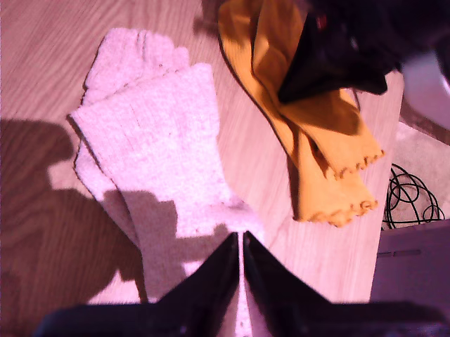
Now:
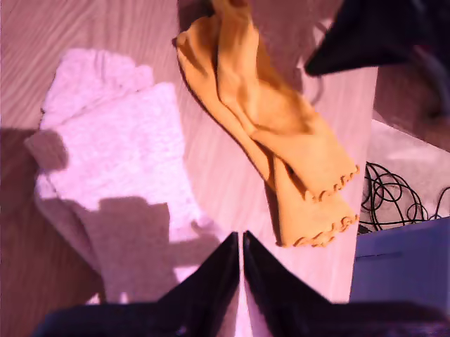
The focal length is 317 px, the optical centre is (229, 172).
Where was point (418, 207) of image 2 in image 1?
[434, 209]
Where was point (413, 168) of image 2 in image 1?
[431, 170]
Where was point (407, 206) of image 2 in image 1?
[423, 208]
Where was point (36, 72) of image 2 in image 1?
[79, 50]
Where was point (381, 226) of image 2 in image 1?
[395, 224]
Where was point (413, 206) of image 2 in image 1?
[430, 207]
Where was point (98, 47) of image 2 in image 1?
[139, 27]
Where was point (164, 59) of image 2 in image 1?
[200, 42]
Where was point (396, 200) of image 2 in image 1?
[412, 201]
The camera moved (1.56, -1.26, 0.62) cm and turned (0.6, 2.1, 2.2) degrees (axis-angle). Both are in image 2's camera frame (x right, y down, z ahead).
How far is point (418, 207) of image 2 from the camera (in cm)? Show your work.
In image 1: (434, 209)
Lens distortion: small
Without the rotation = (434, 209) rotated by (-0.6, -2.1, -2.2) degrees = (419, 204)
Shift in y = 204 - 207 = -3 px, too small to triangulate
Estimated depth ~ 145.8 cm
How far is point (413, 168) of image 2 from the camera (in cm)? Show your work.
In image 1: (431, 170)
Lens distortion: small
Without the rotation = (431, 170) rotated by (-0.6, -2.1, -2.2) degrees = (415, 166)
Shift in x = 415 - 413 = 2 px, too small to triangulate
Estimated depth ~ 153.4 cm
